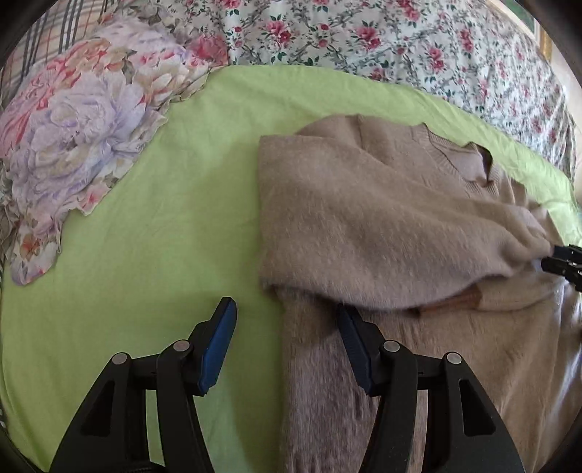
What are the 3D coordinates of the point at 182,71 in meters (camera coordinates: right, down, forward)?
(-0.159, -0.259, 0.233)

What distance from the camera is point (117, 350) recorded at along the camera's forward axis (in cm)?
10.3

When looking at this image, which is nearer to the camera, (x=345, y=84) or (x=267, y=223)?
(x=267, y=223)

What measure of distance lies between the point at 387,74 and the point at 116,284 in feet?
1.585

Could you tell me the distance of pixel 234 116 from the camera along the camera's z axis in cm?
24.6

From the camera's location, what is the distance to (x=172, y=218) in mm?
167

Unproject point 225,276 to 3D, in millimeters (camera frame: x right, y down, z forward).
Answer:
(-41, 22, 141)

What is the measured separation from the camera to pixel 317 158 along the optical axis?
154 mm

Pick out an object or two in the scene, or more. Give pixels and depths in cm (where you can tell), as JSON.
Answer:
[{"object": "flowered quilt", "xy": [364, 36]}, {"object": "green sheet", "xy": [164, 218], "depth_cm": 16.6}, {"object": "sweater", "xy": [364, 218], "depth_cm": 11.7}, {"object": "floral pillow", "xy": [73, 138]}]

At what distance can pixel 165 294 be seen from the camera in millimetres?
131

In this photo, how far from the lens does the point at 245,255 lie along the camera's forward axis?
0.150 metres

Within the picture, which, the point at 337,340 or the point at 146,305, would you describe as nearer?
the point at 337,340

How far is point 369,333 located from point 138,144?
0.316 meters

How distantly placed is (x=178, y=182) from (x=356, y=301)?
18.6 cm

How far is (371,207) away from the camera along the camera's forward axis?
12.2 centimetres

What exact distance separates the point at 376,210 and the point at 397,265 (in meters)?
0.034

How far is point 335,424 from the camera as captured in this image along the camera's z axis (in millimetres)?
80

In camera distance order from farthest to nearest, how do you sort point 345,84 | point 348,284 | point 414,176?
point 345,84
point 414,176
point 348,284
